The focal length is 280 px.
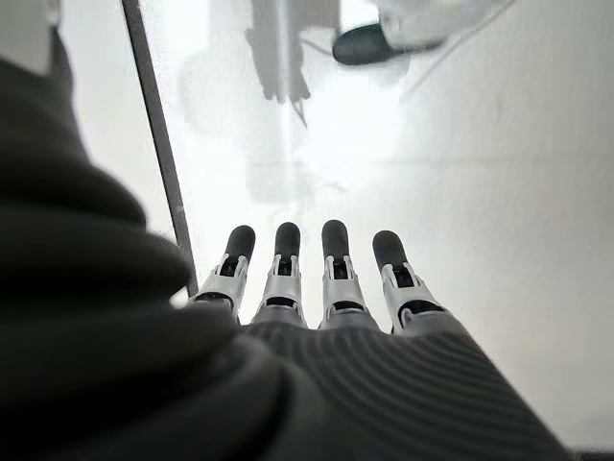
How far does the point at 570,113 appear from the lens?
1.162ft

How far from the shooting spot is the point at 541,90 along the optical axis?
35.2 cm

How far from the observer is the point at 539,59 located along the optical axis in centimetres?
33.6
